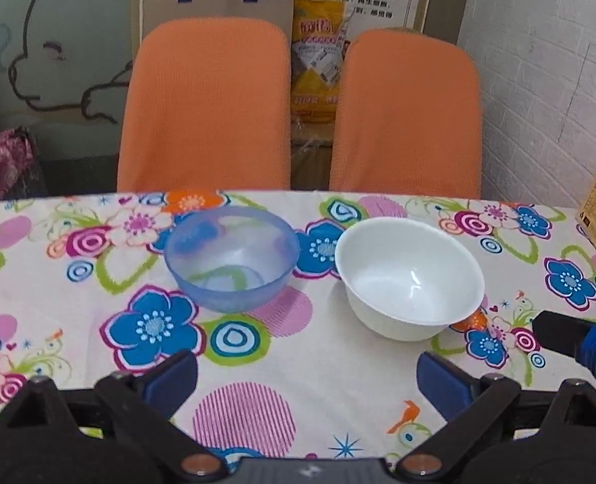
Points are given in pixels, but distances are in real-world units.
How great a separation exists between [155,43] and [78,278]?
0.606m

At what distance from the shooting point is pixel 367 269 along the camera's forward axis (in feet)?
1.019

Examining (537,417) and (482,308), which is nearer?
(537,417)

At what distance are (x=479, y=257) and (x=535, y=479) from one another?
0.345m

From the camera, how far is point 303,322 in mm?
278

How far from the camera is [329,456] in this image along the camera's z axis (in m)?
0.198

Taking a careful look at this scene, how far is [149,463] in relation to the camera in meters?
0.055

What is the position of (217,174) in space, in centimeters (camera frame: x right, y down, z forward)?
(-17.2, -14.4, 78.1)

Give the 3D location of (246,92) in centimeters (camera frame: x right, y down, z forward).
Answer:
(-10.6, -30.3, 71.6)

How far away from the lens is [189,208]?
0.378 metres

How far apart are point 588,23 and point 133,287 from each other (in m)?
0.955

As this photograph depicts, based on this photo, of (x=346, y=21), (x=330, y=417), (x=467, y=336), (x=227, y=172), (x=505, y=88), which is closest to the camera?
(x=330, y=417)

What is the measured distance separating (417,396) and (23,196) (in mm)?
1399

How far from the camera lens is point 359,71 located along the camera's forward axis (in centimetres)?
74.6

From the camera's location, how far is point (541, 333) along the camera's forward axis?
14.2 centimetres

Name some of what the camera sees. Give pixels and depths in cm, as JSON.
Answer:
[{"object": "translucent blue plastic bowl", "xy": [231, 259], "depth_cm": 32.5}, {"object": "glossy white round bowl", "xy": [411, 277], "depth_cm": 31.7}, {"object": "floral tablecloth", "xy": [48, 330], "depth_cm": 24.3}]

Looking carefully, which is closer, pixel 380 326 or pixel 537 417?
pixel 537 417

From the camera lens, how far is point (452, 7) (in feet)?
3.372
